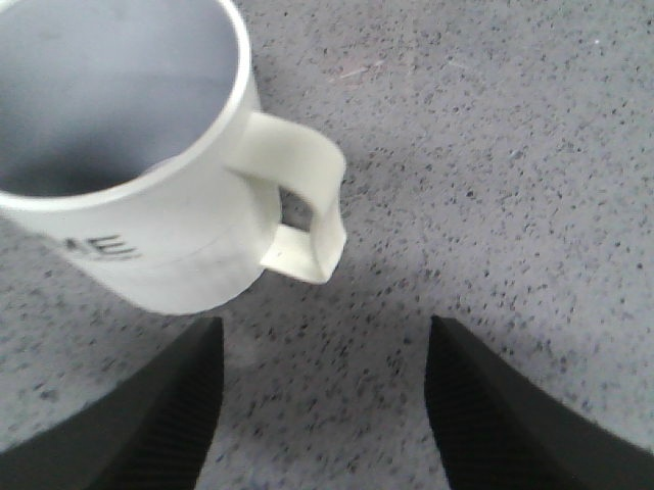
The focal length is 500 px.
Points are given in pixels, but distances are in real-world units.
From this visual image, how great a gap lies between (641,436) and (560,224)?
0.083 m

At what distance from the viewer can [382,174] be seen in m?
0.223

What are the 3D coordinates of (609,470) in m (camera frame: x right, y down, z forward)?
(0.034, 0.028, 0.061)

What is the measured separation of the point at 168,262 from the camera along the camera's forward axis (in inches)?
5.92

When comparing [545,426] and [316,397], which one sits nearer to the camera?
[545,426]

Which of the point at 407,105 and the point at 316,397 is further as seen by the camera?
the point at 407,105

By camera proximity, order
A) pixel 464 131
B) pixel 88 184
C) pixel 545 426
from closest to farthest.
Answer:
pixel 545 426 → pixel 88 184 → pixel 464 131

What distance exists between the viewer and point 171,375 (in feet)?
0.280

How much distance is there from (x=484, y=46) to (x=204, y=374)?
22.3 centimetres

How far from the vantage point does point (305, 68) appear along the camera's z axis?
0.252 m

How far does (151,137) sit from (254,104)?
88 millimetres

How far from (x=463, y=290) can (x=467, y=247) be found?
0.019 m

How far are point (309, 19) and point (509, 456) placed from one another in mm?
245

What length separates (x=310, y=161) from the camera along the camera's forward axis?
130mm

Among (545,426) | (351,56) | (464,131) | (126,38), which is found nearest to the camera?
(545,426)

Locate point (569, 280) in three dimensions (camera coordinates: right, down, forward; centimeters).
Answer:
(9.8, 1.9, 20.1)

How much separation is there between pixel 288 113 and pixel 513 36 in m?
0.121

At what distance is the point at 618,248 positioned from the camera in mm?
206

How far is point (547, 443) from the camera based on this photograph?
2.66 inches

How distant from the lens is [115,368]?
19.2 centimetres

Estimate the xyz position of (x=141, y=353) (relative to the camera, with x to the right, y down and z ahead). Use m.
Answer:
(-0.070, 0.046, 0.194)

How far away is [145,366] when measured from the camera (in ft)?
0.291
